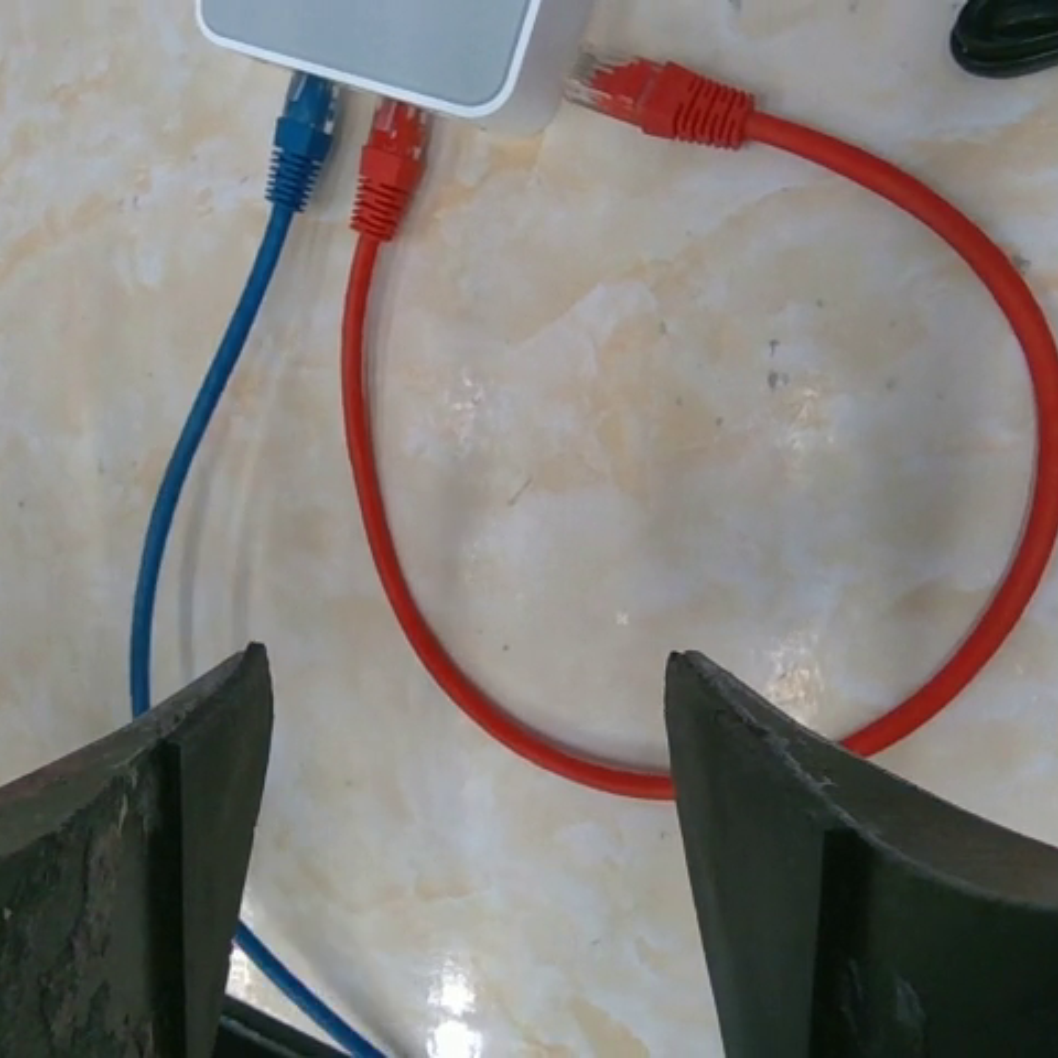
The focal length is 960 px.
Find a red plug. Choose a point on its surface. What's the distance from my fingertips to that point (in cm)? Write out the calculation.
Where the fingertips would meet: pixel (466, 667), depth ≈ 14.9 cm
Red plug: pixel (668, 100), depth ≈ 20.8 cm
Ahead = object depth - fingertip depth = 20.8 - 14.9 = 5.9 cm
Right of the fingertips ≈ 4.3 cm
Down from the fingertips ≈ -11.6 cm
Distance = √(ahead² + right² + down²) = √(5.9² + 4.3² + (-11.6)²) = 13.7 cm
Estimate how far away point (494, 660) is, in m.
0.258
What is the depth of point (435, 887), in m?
0.278
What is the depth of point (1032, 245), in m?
0.186
